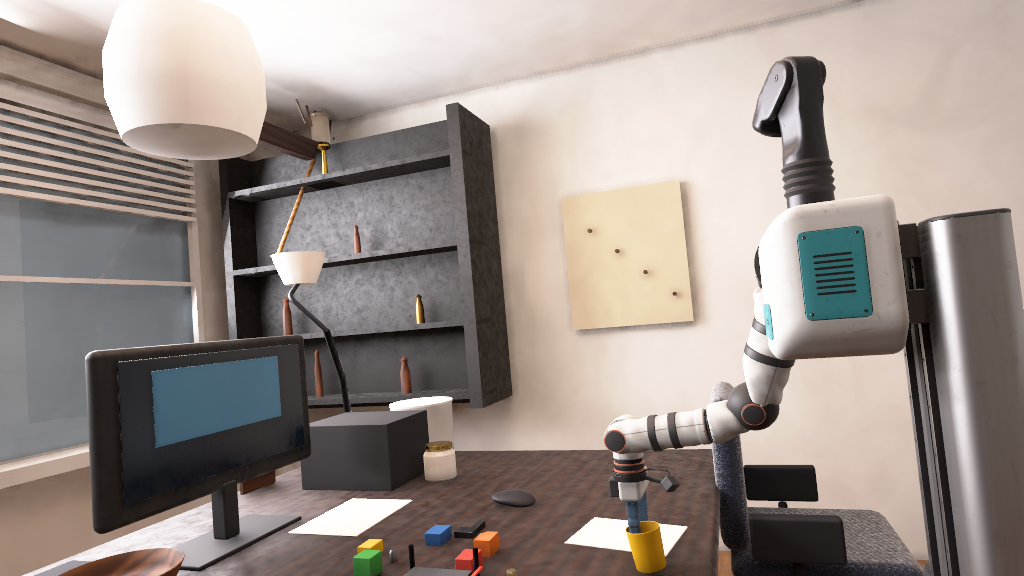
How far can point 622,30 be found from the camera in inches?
119.40

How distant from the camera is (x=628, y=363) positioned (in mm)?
3286

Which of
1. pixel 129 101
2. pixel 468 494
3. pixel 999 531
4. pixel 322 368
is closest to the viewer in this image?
pixel 999 531

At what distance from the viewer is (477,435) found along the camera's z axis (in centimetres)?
358.1

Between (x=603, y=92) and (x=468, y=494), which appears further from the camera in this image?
(x=603, y=92)

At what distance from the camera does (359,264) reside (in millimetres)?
3570

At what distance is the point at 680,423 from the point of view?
3.659ft

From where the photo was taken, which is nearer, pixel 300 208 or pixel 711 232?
pixel 711 232

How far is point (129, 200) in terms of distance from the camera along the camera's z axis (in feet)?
10.473

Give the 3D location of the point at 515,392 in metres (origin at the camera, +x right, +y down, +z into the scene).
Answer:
(0.021, 0.613, 3.505)

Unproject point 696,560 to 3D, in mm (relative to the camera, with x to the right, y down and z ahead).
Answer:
(382, 564, 1236)

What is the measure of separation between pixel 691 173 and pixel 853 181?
30.24 inches

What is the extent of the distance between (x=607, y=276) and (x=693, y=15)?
4.507ft

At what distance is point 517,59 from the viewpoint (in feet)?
10.714

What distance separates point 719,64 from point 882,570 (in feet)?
8.207

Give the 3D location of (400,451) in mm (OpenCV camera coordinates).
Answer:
(-380, 557, 2037)

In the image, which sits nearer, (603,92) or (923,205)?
(923,205)

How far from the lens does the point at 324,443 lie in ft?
6.747

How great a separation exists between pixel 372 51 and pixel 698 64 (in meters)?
1.711

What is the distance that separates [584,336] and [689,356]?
576 mm

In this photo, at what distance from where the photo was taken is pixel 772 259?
2.617 ft

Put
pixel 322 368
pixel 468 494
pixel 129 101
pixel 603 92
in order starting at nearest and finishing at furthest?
pixel 129 101, pixel 468 494, pixel 603 92, pixel 322 368

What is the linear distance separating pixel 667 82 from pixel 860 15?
0.949 meters
